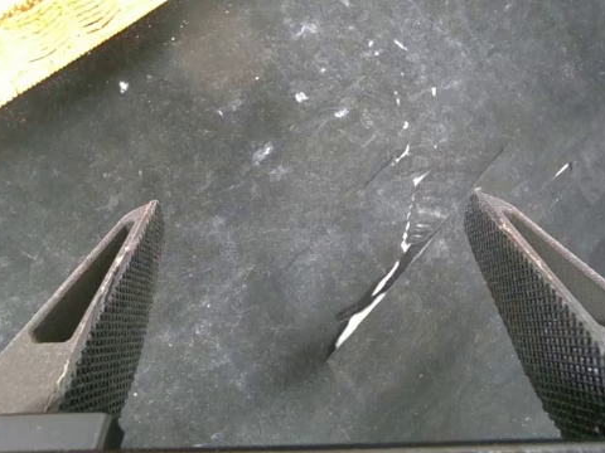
Judging by eye, the spot at pixel (x=305, y=157) is 26.1 centimeters from the camera.
Looking through the camera, the spot at pixel (x=248, y=311) is about 24.2 centimeters away.
Measured point to point, the spot at pixel (x=305, y=157) and the spot at pixel (x=555, y=117) are 21.3 centimeters apart.
Checking the spot at pixel (x=224, y=237) against the spot at pixel (x=566, y=405), the one with less depth is the spot at pixel (x=566, y=405).
